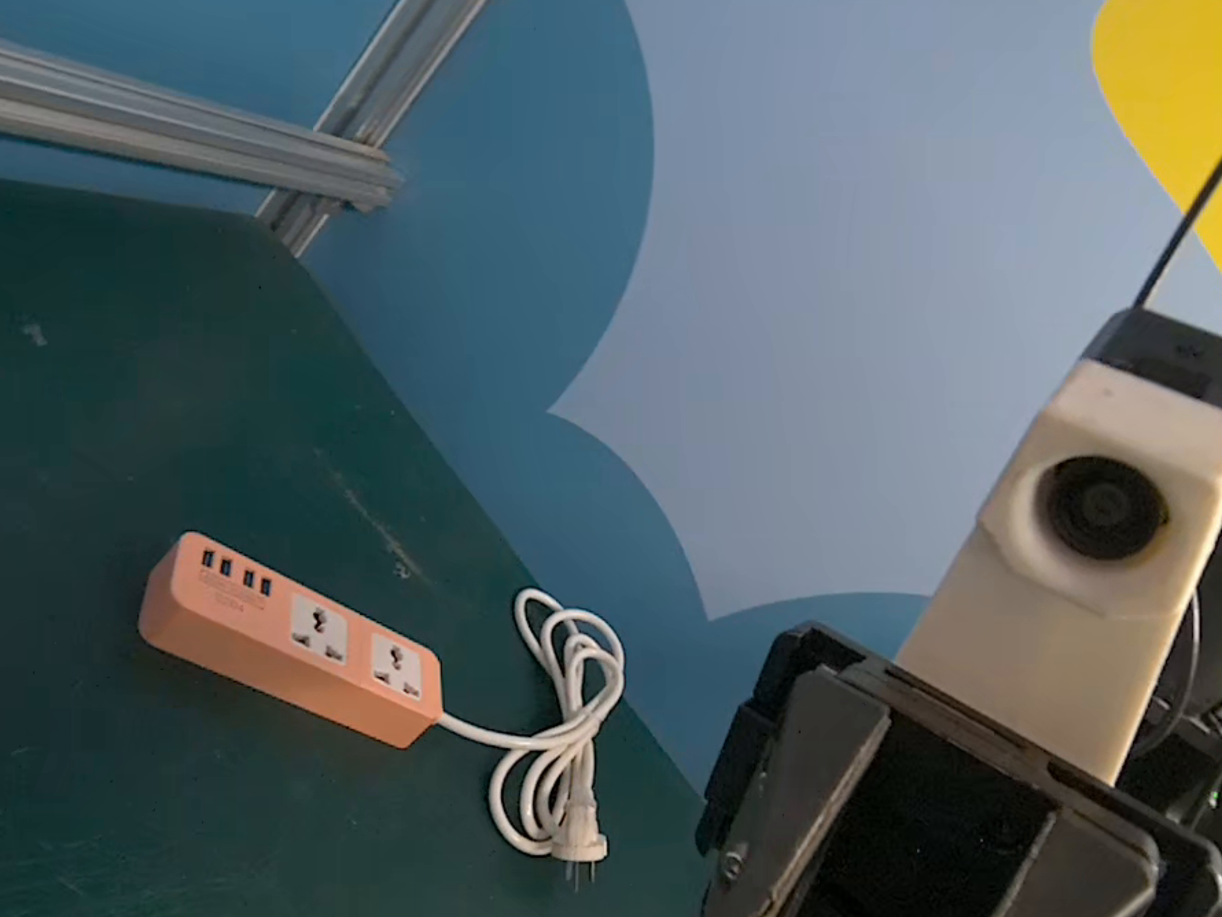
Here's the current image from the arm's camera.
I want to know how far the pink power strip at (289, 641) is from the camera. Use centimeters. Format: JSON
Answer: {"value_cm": 44.6}
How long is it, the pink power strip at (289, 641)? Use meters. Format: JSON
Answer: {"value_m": 0.155}
